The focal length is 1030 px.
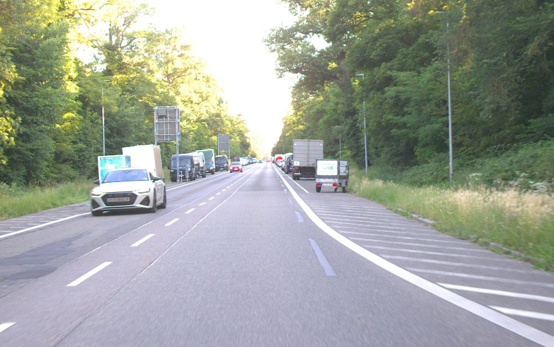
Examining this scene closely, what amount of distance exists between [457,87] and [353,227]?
34.9 metres

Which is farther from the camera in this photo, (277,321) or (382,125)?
(382,125)

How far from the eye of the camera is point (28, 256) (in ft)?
57.6

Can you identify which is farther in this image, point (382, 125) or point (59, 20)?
point (382, 125)

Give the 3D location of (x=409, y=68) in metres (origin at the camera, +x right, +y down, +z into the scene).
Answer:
(8.33, -6.56, 64.98)

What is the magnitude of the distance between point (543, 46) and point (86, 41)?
141 feet

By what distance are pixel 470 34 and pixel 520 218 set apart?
26.7m

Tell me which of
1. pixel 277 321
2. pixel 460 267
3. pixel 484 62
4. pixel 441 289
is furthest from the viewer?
pixel 484 62

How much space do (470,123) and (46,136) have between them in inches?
986

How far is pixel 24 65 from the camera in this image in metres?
55.5

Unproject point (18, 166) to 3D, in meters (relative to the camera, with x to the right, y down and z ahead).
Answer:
(-14.53, -0.40, 58.13)

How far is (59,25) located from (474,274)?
52040 mm

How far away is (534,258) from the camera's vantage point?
15749mm

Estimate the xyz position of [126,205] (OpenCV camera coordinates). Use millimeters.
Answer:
(-4647, 985, 32016)

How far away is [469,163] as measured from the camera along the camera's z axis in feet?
172

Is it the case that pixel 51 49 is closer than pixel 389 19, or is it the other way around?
pixel 51 49

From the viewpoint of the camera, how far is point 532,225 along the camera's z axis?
1661cm

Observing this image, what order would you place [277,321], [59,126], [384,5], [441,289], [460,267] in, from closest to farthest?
[277,321] → [441,289] → [460,267] → [59,126] → [384,5]

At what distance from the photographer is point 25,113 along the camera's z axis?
5914 cm

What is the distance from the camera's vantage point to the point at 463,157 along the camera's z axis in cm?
5556

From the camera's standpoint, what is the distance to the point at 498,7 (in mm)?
43702

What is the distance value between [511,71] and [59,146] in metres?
28.8

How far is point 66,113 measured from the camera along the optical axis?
205 feet
